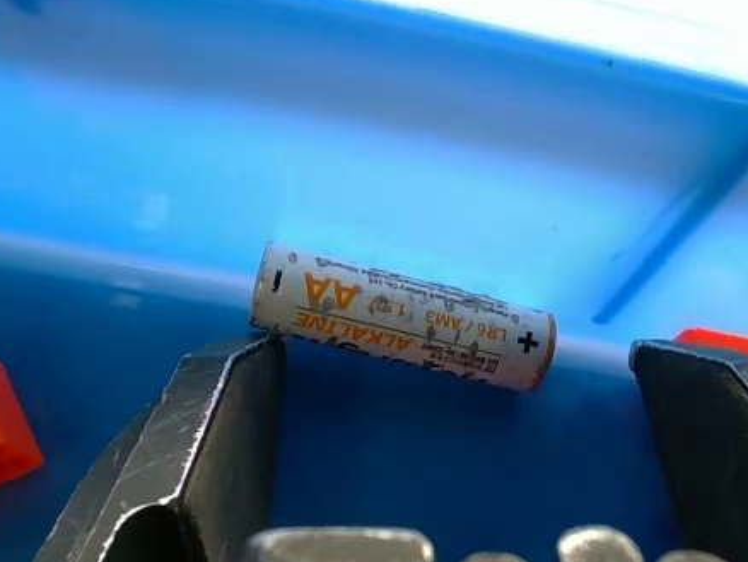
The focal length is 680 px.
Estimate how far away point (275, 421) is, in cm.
10.0
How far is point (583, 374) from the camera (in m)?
0.113
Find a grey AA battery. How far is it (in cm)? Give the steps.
Location: (402, 315)
Edges: (256, 283), (551, 356)
Size in the image = sqrt((551 - 256)**2 + (356 - 283)**2) = 304 px
Actual size ~ 4.6 cm
Depth = focal length * actual size / size in the image = 680 * 4.6 / 304 = 10.3 cm
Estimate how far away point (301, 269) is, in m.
0.098
